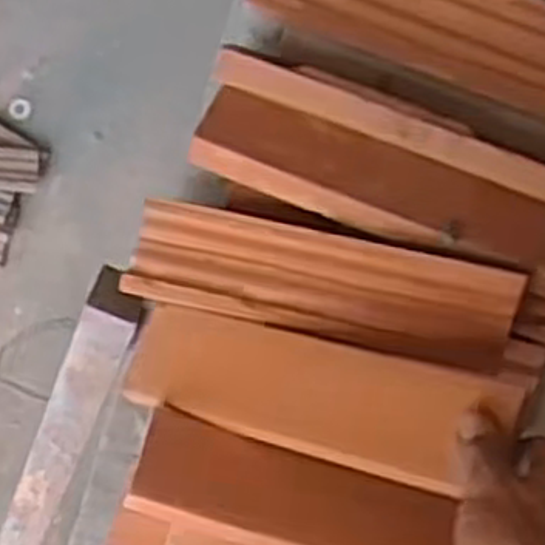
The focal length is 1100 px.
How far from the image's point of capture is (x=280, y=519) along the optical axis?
590mm

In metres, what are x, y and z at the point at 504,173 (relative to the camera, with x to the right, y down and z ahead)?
(0.133, -0.056, 0.635)

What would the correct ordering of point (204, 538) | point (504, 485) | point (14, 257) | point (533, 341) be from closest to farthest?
1. point (504, 485)
2. point (204, 538)
3. point (533, 341)
4. point (14, 257)

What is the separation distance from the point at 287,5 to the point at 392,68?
0.074 m

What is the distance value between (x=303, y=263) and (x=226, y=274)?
0.149 ft

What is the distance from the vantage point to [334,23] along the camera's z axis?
2.228 feet

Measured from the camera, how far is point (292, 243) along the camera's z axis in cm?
63.7

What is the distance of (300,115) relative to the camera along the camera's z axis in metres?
0.648

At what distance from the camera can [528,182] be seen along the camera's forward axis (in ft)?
2.089

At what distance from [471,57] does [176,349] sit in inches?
9.87

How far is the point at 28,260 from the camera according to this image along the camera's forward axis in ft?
5.451

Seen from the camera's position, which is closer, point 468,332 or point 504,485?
point 504,485

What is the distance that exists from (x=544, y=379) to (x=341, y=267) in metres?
0.151

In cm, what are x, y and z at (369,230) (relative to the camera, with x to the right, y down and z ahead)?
(5.5, -2.3, 62.8)

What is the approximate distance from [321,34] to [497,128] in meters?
0.122

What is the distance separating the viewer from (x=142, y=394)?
0.622 metres

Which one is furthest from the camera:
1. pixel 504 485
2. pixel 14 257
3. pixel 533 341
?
pixel 14 257

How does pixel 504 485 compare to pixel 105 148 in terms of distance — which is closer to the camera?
pixel 504 485

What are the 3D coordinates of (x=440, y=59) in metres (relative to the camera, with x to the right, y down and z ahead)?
(0.102, -0.128, 0.677)

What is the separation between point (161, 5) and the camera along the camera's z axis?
5.459 feet

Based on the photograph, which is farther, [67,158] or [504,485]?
[67,158]

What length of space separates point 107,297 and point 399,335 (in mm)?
185

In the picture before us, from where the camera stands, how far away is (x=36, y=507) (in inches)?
31.32
